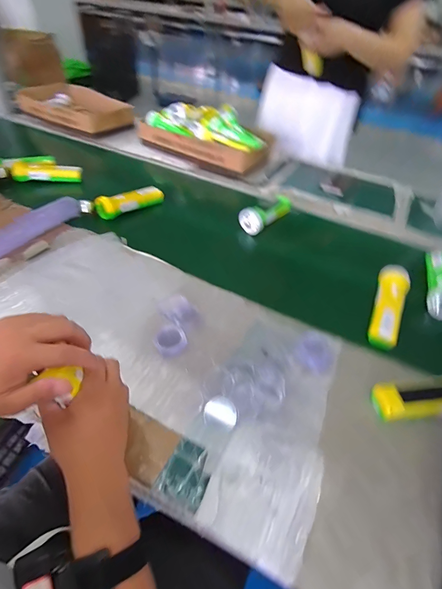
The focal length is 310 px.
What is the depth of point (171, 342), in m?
0.481
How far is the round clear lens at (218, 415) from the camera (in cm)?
41.9
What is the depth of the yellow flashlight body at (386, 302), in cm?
56.6
